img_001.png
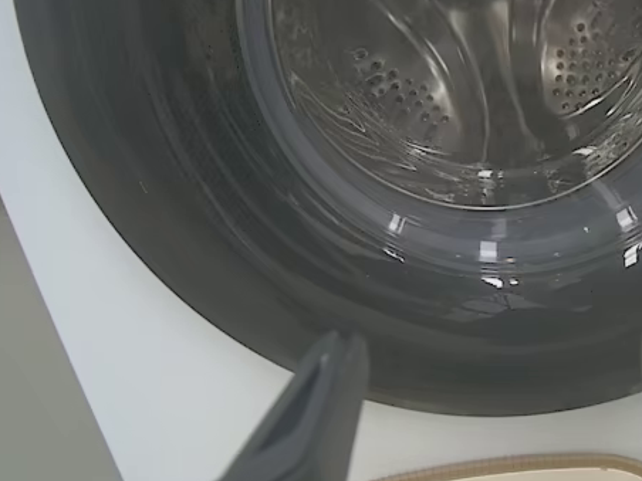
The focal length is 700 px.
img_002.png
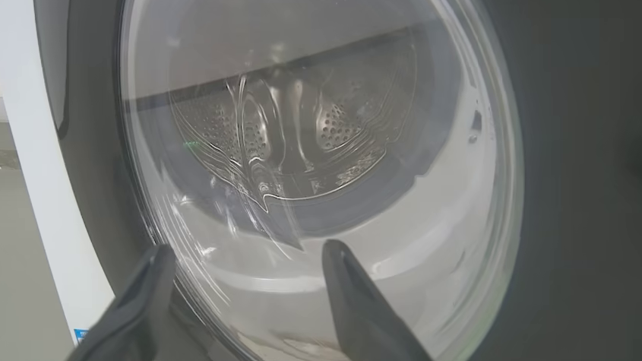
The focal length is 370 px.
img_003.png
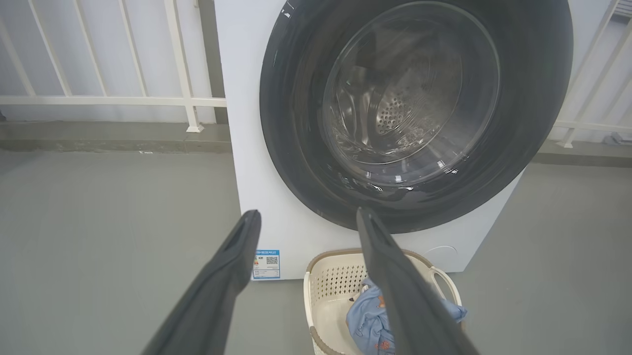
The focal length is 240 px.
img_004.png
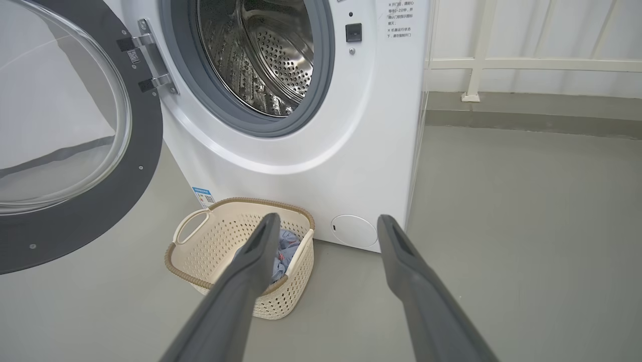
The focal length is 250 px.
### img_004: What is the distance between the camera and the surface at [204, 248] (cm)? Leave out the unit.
57.4

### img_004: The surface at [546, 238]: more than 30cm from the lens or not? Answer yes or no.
Yes.

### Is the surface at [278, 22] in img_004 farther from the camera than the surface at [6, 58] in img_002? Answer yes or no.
Yes.

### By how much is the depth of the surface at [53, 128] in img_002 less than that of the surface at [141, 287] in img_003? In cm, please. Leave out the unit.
23.3

